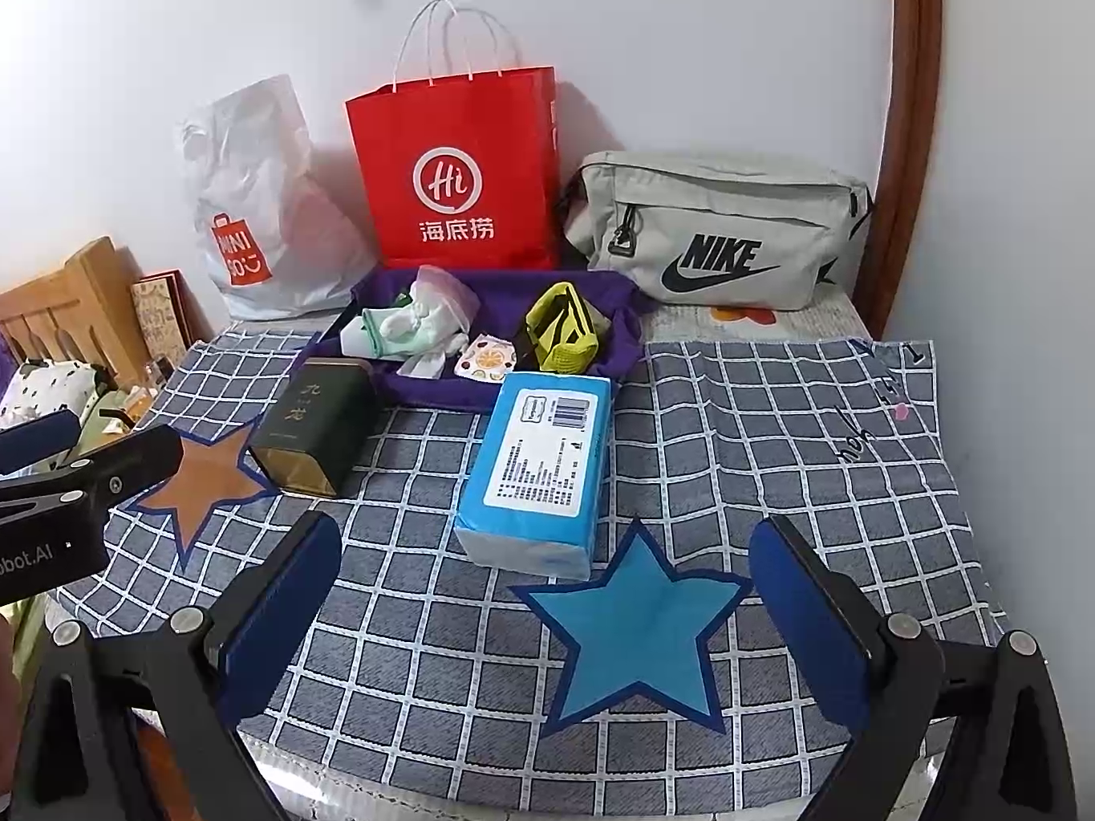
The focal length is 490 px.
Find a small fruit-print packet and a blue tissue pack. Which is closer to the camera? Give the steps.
Small fruit-print packet: pixel (486, 359), depth ≈ 50.7 cm
Blue tissue pack: pixel (541, 465), depth ≈ 34.2 cm
Comparison: 34.2 < 50.7
Closer: blue tissue pack
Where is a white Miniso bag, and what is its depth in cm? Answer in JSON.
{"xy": [256, 209], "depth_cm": 49.0}
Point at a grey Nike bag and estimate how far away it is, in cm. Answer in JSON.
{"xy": [721, 233], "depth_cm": 52.2}
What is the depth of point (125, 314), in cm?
78.8
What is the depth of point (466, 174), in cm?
53.2
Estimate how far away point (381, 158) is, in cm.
53.0
